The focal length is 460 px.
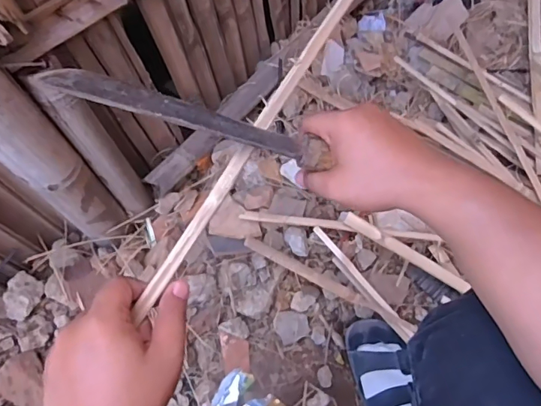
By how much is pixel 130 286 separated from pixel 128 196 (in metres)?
0.427

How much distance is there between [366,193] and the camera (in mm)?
368

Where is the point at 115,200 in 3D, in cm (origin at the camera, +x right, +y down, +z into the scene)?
(-24.4, -0.3, 75.1)

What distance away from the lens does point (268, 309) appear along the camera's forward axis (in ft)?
2.501

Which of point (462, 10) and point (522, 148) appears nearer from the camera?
point (522, 148)

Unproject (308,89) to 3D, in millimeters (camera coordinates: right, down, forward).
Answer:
(74, -217, 891)

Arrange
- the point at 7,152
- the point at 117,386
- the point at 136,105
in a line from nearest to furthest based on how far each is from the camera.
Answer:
1. the point at 117,386
2. the point at 136,105
3. the point at 7,152

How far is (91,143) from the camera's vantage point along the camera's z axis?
63.9cm

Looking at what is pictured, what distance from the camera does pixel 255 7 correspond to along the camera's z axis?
80.5cm

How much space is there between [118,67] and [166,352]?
45.0 cm

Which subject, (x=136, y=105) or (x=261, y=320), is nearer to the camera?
(x=136, y=105)

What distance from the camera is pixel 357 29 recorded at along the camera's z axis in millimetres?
1000

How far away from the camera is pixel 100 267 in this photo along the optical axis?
0.757m

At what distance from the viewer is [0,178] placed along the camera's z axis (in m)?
0.655

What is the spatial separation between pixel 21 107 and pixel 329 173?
36.6 cm

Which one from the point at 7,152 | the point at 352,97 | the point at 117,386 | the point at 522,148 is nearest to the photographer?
the point at 117,386

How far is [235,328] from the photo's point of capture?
28.96 inches

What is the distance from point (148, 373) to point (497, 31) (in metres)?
0.975

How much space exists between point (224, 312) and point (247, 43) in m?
0.473

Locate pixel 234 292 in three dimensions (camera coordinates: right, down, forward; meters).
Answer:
(-0.057, 0.147, 0.760)

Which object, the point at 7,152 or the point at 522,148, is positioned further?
the point at 522,148

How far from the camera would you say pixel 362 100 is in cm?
92.9

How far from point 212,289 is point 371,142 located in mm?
470
